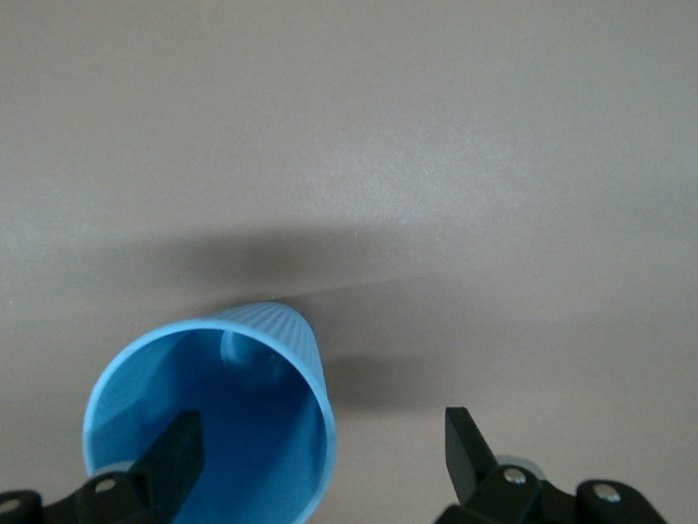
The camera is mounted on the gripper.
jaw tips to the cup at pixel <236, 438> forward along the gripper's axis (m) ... 0.035
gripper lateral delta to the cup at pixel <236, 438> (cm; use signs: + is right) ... -4.4
